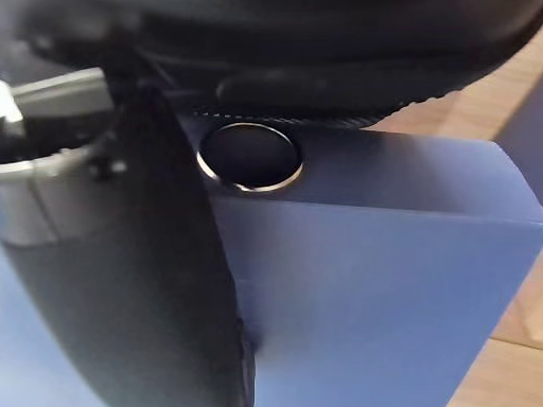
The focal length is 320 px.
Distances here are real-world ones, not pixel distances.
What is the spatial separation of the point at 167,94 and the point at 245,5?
30 millimetres

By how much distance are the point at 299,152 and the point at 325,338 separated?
7.0 centimetres

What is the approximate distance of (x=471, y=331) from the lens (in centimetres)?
11.6

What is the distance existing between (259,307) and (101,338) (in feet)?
0.156

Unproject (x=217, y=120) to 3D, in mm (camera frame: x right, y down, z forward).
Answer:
(-16, -24, 93)

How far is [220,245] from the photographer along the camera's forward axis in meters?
0.066

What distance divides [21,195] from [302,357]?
0.107 m

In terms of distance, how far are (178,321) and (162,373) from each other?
0.014 meters

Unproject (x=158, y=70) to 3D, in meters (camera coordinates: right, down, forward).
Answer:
(-0.026, -0.031, 0.075)

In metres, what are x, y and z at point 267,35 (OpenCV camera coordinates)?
(-0.001, -0.038, 0.073)

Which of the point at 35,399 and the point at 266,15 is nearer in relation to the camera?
the point at 266,15

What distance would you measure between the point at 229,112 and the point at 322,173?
32 millimetres

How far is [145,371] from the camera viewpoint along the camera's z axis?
0.064 m

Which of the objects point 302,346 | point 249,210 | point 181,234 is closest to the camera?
point 181,234

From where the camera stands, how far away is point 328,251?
0.096m

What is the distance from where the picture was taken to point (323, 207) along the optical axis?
0.080 m

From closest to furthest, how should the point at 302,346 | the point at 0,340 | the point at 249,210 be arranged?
the point at 249,210
the point at 302,346
the point at 0,340

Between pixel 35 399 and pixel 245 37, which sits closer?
pixel 245 37

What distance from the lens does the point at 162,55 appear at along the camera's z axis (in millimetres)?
71

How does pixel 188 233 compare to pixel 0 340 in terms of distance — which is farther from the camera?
pixel 0 340

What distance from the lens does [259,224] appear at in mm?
81

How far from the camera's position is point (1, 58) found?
0.252 feet

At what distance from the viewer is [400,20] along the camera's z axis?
7.5 centimetres
